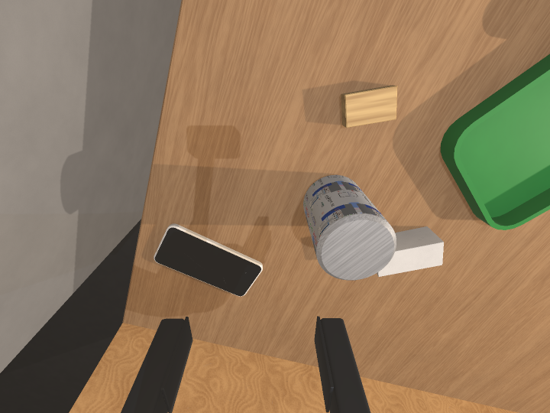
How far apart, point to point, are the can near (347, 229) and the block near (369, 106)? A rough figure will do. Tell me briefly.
The distance is about 135 mm.

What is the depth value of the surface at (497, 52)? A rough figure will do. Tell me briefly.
270 mm or so.

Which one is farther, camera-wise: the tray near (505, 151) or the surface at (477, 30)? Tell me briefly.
The tray near (505, 151) is further.

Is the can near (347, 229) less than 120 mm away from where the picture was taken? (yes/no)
No.

